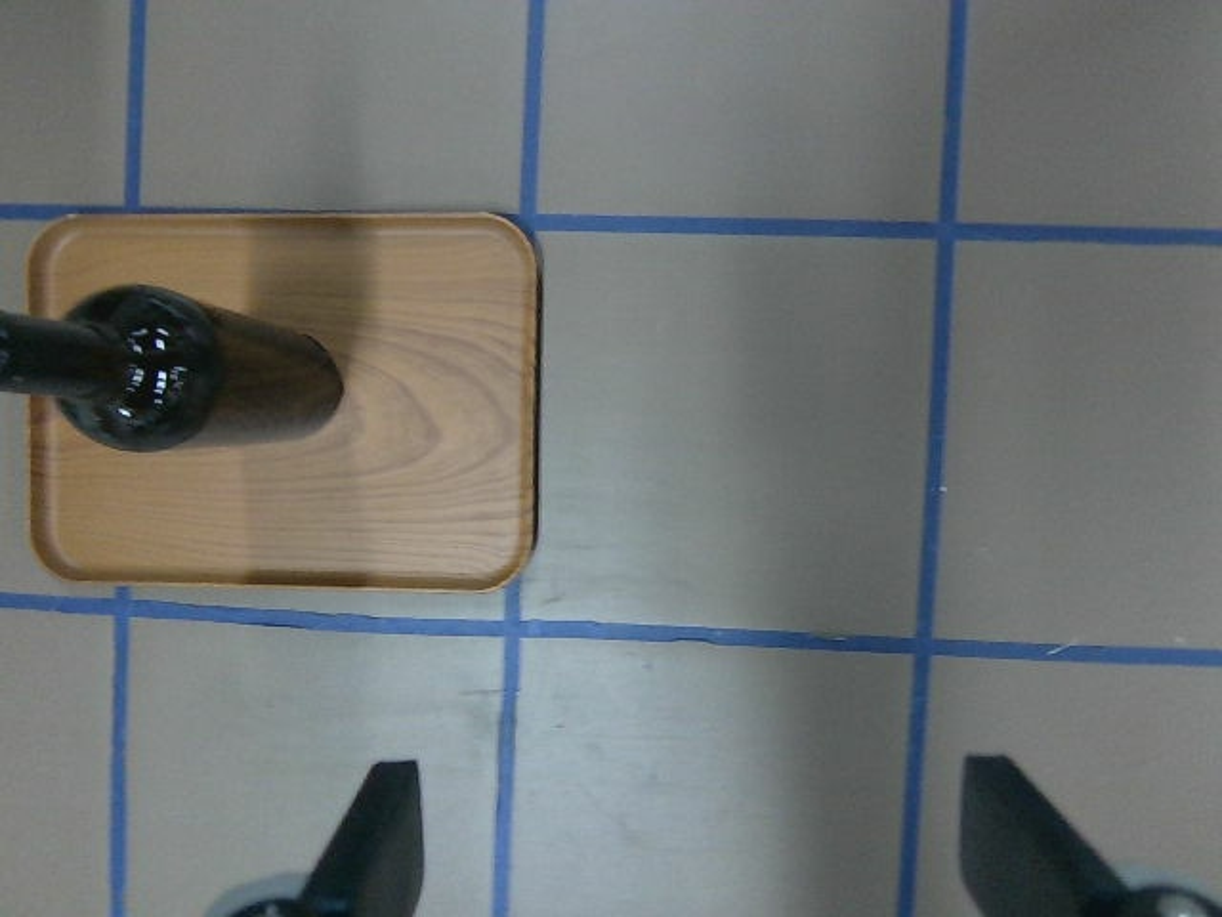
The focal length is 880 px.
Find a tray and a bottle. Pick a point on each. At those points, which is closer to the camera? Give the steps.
Tray: at (409, 495), depth ≈ 52.8 cm
Bottle: at (149, 371), depth ≈ 35.3 cm
Comparison: 35.3 < 52.8
Answer: bottle
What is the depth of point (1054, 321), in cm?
50.5
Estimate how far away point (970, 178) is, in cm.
50.4
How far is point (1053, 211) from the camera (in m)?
0.502
